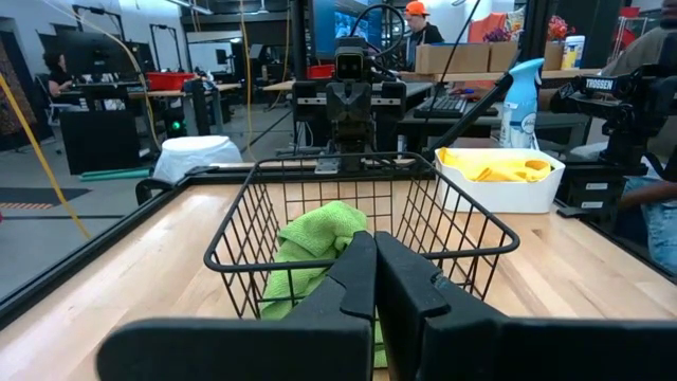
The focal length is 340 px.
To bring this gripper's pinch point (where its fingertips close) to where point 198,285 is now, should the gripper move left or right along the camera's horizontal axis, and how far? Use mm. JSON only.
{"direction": "left", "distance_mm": 181}

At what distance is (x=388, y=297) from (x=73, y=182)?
4848 millimetres

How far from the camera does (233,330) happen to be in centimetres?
3.5

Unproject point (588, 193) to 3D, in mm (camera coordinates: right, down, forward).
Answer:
(547, -2, 752)

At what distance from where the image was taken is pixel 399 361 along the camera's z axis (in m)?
0.075

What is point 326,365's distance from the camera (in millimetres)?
35

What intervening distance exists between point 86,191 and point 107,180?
0.393 meters

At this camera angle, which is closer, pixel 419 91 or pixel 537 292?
pixel 537 292

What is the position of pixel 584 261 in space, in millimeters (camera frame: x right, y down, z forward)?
(306, 85, 427)

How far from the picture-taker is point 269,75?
4981mm

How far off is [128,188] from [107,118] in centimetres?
89.0

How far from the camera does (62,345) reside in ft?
1.053

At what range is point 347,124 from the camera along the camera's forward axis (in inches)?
27.95

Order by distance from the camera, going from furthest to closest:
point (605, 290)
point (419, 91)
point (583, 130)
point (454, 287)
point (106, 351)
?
point (583, 130)
point (419, 91)
point (605, 290)
point (454, 287)
point (106, 351)

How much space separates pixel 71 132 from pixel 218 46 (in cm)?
214.7

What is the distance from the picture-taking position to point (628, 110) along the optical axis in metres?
0.638

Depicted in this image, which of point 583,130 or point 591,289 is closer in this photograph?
point 591,289

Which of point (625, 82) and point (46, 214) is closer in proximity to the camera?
point (625, 82)

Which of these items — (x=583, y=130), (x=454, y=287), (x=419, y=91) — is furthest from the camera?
(x=583, y=130)

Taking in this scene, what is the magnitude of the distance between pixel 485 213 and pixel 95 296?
1.401 feet

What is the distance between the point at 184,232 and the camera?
1.778 ft

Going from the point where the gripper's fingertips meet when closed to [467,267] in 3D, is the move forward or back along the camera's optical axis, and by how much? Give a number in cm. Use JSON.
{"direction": "forward", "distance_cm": 31.6}

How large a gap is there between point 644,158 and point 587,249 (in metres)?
0.603

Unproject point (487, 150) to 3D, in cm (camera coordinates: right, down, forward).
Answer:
(26.8, -8.0, 63.0)

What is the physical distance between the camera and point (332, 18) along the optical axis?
3.947 feet

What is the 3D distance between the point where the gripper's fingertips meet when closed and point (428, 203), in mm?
532

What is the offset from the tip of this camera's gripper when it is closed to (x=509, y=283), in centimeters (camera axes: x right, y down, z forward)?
(18.2, 8.3, 28.1)
